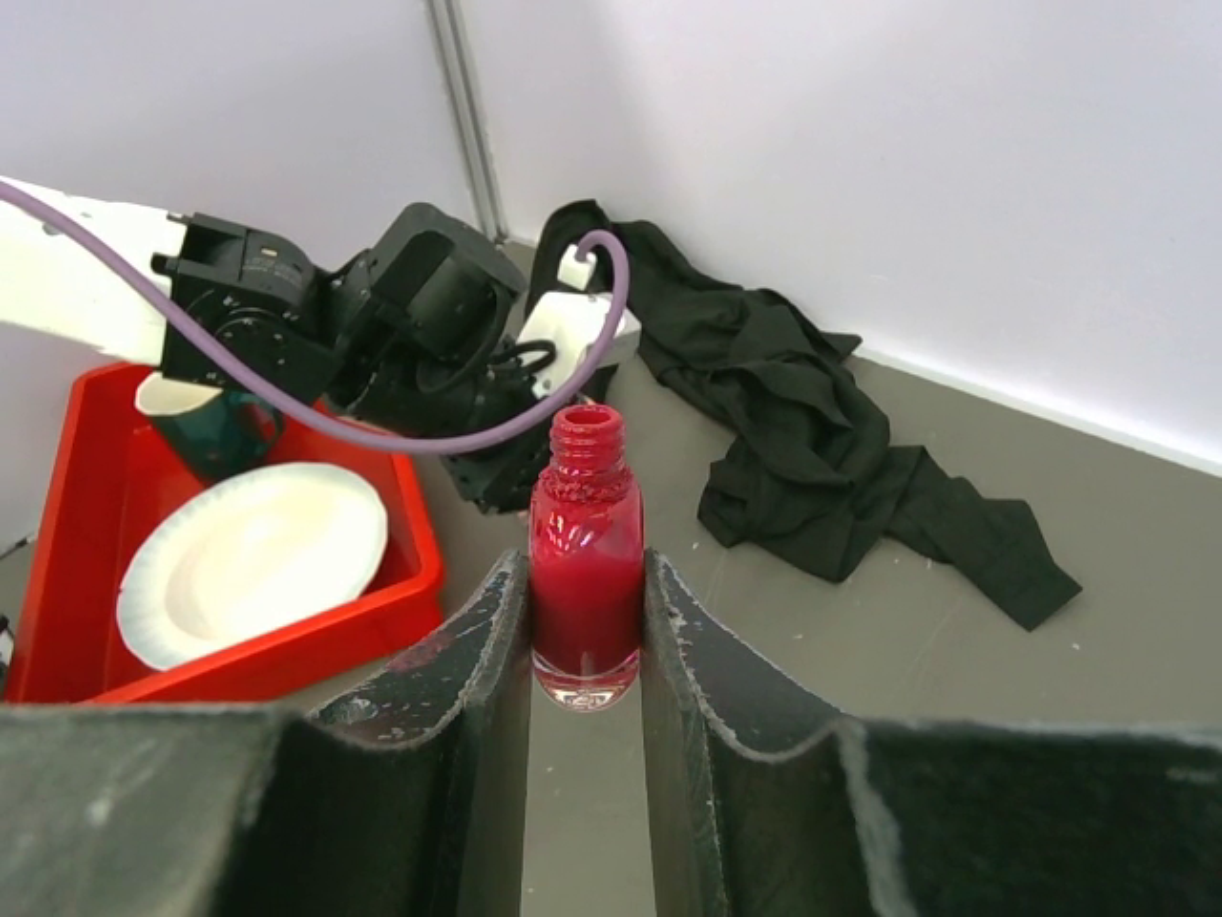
What are the camera-frame x, y, z coordinates of the red polish bottle, in cm? The axes are x right, y down, z forward.
Answer: -0.4, 1.0, 12.2
Identify the green mug and give its position relative to the camera as x, y, z in cm, using the axes x right, y down, z forward.
Answer: -34.8, -3.1, 66.7
